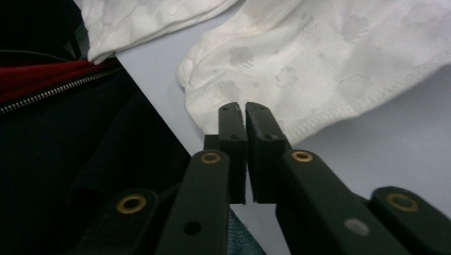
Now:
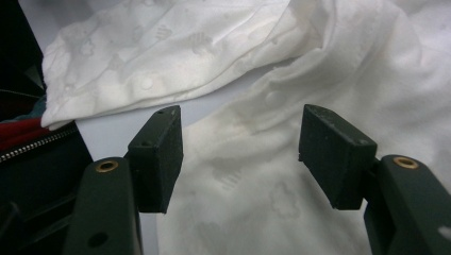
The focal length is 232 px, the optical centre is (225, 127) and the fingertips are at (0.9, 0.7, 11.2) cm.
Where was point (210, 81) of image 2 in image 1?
[225, 0]
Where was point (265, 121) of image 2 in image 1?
[273, 17]
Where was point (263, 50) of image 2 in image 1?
out of view
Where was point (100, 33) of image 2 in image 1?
out of view
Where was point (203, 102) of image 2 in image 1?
[221, 19]
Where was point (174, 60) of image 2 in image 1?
out of view
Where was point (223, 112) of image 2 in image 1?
[239, 16]
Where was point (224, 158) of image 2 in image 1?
[239, 47]
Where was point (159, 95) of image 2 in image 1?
[183, 18]
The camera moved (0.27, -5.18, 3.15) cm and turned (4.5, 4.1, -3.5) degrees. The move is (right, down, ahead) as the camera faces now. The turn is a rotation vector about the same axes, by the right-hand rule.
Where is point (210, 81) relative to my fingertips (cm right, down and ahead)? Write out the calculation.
Same point in image 1: (225, 0)
Lens distortion: small
Without the rotation = (225, 0) rotated by (-4.5, -4.1, 3.5) degrees = (216, 22)
Shift in y = 22 - 81 = -59 px
Pixels from centre = 22 - 127 = -105 px
Depth = (focal length * move down - pixels from centre * move ahead) / shift = (232 * (-5.18) - (-105) * 3.15) / (-59) = (-1201.76 - (-330.75)) / (-59) = -871.01 / (-59) = 14.8 cm
Right of the camera = (x - centre x) * depth / focal length = (210 - 225) * 14.8 / 232 = -1.0 cm
Down from the camera = (y - centre y) * depth / focal length = (81 - 127) * 14.8 / 232 = -2.9 cm
Offset = (right, down, depth) - fingertips = (-1.0, -2.9, 14.8) - (0.9, 0.7, 11.2) = (-1.9, -3.6, 3.6) cm
If I closed now, would that point be between the fingertips? no
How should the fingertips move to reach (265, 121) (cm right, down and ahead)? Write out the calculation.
Same point in image 1: (273, 17)
Lens distortion: small
Without the rotation = (273, 17) rotated by (-4.5, -4.1, 3.5) degrees = (260, 42)
Shift in y = 42 - 121 = -79 px
Pixels from centre = 42 - 127 = -85 px
Depth = (focal length * move down - pixels from centre * move ahead) / shift = (232 * (-5.18) - (-85) * 3.15) / (-79) = (-1201.76 - (-267.75)) / (-79) = -934.01 / (-79) = 11.8 cm
Right of the camera = (x - centre x) * depth / focal length = (265 - 225) * 11.8 / 232 = 2.0 cm
Down from the camera = (y - centre y) * depth / focal length = (121 - 127) * 11.8 / 232 = -0.3 cm
Offset = (right, down, depth) - fingertips = (2.0, -0.3, 11.8) - (0.9, 0.7, 11.2) = (1.1, -1.0, 0.6) cm
If I closed now, would that point be between the fingertips? maybe
